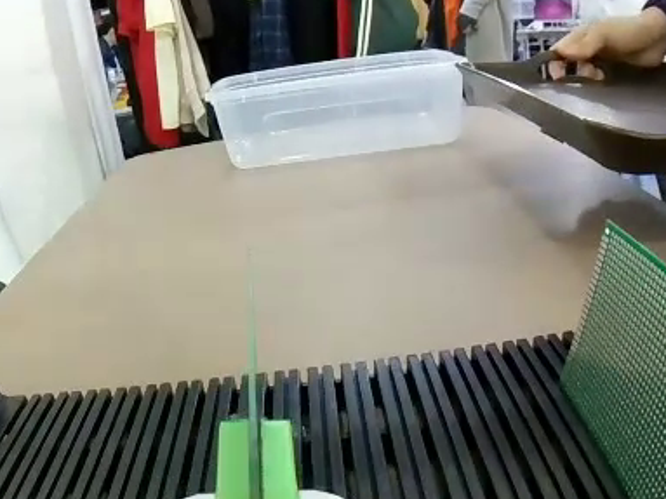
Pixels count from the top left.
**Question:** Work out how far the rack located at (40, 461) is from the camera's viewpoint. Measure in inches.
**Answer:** 9.3 inches

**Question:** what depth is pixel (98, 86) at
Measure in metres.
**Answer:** 2.115 metres

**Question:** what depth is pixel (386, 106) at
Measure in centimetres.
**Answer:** 73.6 centimetres

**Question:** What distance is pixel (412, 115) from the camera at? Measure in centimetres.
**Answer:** 74.5 centimetres

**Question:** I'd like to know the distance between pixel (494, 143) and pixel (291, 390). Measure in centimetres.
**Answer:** 58.2 centimetres

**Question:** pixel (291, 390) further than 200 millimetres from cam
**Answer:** Yes

